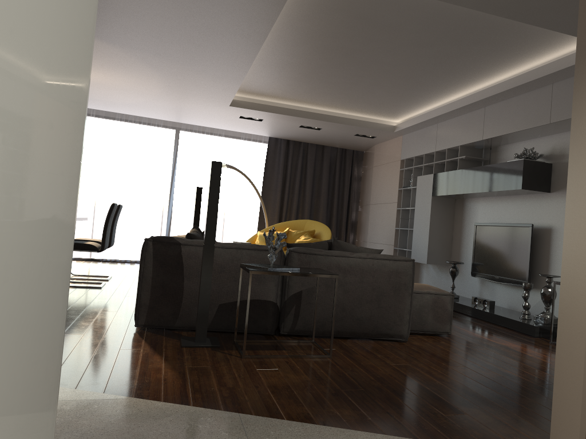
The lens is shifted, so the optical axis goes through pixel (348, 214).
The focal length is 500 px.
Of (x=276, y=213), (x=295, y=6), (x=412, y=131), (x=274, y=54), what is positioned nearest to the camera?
(x=295, y=6)

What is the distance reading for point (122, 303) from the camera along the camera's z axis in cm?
477

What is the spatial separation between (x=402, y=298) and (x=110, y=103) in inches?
231

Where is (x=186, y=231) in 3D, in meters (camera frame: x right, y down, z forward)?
(-2.97, 0.31, 9.23)

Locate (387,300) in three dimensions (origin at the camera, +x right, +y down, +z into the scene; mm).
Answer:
(313, 685, 4012)

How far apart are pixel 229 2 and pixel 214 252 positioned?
1.89m

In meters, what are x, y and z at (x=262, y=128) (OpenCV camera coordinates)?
(-1.47, -1.47, 8.60)

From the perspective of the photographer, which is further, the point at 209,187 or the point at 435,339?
the point at 435,339

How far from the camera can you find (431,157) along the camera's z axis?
748 cm

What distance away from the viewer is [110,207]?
5687mm

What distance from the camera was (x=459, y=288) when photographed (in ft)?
22.8

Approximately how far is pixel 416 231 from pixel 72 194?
21.7 ft

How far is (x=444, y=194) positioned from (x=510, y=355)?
10.4 ft

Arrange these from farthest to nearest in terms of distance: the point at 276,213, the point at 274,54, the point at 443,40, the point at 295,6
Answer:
1. the point at 276,213
2. the point at 274,54
3. the point at 443,40
4. the point at 295,6

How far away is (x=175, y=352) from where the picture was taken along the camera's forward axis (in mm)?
3207

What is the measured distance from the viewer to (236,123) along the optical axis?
8391 mm

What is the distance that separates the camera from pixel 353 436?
211 cm

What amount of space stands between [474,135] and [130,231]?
612cm

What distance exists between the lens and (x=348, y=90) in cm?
651

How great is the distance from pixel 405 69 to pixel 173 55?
2.44 metres

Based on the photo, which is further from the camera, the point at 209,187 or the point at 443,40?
the point at 443,40

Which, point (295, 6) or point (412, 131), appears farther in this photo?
point (412, 131)

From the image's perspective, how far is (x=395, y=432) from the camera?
7.19ft
